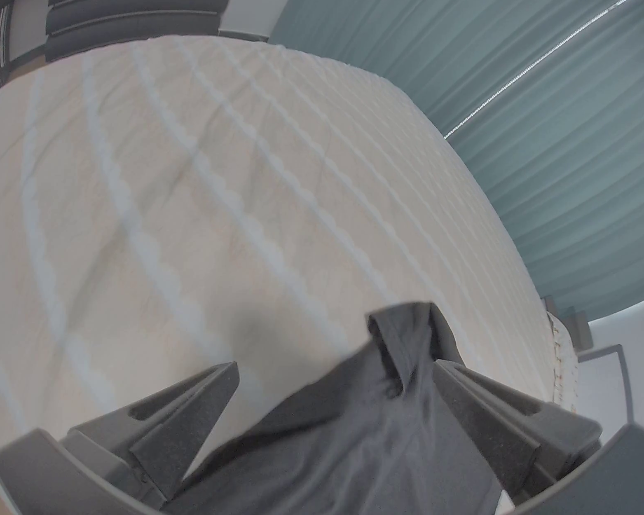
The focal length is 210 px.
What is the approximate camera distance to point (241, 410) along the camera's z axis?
11.3 cm

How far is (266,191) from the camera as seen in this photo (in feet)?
0.63

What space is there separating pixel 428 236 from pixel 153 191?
345mm

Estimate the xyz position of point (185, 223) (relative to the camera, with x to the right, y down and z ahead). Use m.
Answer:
(-0.101, -0.025, 0.143)

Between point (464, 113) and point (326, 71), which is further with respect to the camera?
point (464, 113)

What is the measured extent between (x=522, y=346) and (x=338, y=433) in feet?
1.98

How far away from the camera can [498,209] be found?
1055mm

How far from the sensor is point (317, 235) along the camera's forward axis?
19.9cm

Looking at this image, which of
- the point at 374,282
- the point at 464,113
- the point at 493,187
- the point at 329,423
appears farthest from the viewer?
the point at 493,187

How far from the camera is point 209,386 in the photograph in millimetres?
71

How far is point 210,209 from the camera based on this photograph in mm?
157

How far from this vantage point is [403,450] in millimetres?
146

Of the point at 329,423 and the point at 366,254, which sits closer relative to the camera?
the point at 329,423

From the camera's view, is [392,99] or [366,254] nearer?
[366,254]

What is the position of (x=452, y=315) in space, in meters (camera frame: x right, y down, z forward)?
(0.183, 0.081, 0.263)

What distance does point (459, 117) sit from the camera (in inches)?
37.04

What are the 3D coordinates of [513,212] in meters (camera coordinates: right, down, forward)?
(1.155, -0.279, 0.999)

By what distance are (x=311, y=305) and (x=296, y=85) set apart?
37.3 centimetres

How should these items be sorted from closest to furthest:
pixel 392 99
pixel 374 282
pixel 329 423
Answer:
pixel 329 423 < pixel 374 282 < pixel 392 99

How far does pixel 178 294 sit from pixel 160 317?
0.060 ft

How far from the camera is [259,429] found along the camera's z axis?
0.343 feet

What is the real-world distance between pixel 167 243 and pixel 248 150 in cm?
12.5

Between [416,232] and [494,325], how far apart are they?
26.6cm
